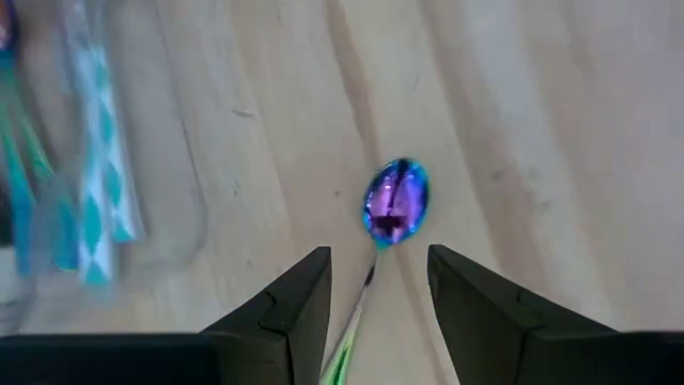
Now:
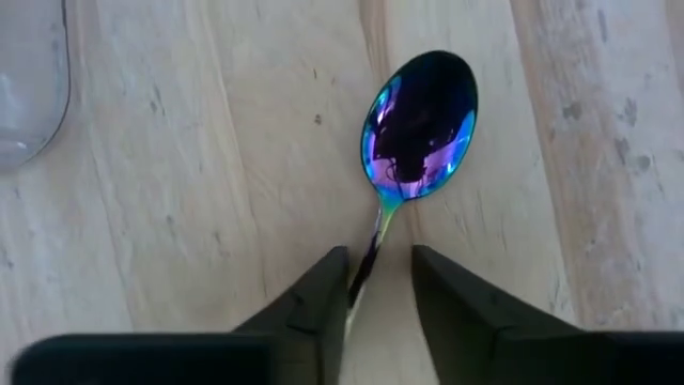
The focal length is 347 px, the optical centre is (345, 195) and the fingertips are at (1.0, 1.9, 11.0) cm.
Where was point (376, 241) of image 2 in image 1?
[374, 270]
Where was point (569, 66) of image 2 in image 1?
[491, 149]
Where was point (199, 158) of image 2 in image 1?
[265, 223]
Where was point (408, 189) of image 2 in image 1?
[394, 237]
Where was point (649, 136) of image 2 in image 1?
[547, 189]
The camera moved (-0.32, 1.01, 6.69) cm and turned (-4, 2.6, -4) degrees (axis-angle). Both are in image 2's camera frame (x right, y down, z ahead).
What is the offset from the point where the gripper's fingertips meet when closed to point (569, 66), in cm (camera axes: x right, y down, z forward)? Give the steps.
In image 1: (491, 149)
Lens distortion: small
With the camera's turn undone = (491, 149) rotated by (4, -2.6, 4) degrees = (478, 135)
Disparity in x = 478 - 569 = -91 px
Pixels from centre = 478 - 345 = 133 px
Depth = (focal length * move right - pixels from centre * move ahead) / disparity = (347 * (-0.32) - 133 * 6.69) / (-91) = (-111.04 - 889.77) / (-91) = -1000.81 / (-91) = 11.0 cm
Right of the camera = (x - centre x) * depth / focal length = (569 - 345) * 11.0 / 347 = 7.1 cm
Down from the camera = (y - centre y) * depth / focal length = (66 - 195) * 11.0 / 347 = -4.1 cm
Offset = (right, down, depth) - fingertips = (7.1, -4.1, 11.0) - (1.0, 1.9, 11.0) = (6.1, -6.0, 0.0) cm
Between the fingers? no
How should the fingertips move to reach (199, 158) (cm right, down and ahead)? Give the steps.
In image 1: (265, 223)
Lens distortion: small
With the camera's turn undone = (265, 223) rotated by (4, -2.6, 4) degrees = (248, 193)
Disparity in x = 248 - 199 = 49 px
Pixels from centre = 248 - 345 = -97 px
Depth = (focal length * move right - pixels from centre * move ahead) / disparity = (347 * (-0.32) - (-97) * 6.69) / 49 = (-111.04 - (-648.93)) / 49 = 537.89 / 49 = 11.0 cm
Right of the camera = (x - centre x) * depth / focal length = (199 - 345) * 11.0 / 347 = -4.6 cm
Down from the camera = (y - centre y) * depth / focal length = (158 - 195) * 11.0 / 347 = -1.2 cm
Offset = (right, down, depth) - fingertips = (-4.6, -1.2, 11.0) - (1.0, 1.9, 11.0) = (-5.6, -3.1, 0.0) cm
Between the fingers? no
